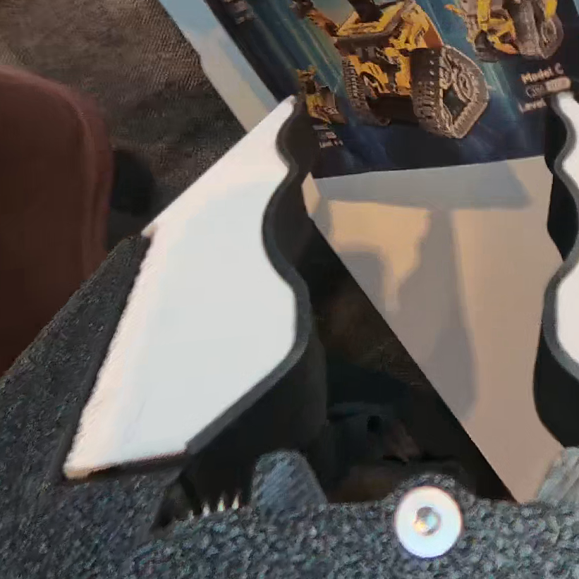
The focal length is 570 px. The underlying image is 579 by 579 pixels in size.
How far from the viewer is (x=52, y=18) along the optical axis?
1.129 m

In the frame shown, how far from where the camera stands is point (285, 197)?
0.102 metres

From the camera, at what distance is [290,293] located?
3.34 inches

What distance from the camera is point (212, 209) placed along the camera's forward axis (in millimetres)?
102

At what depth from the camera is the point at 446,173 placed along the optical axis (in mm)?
338
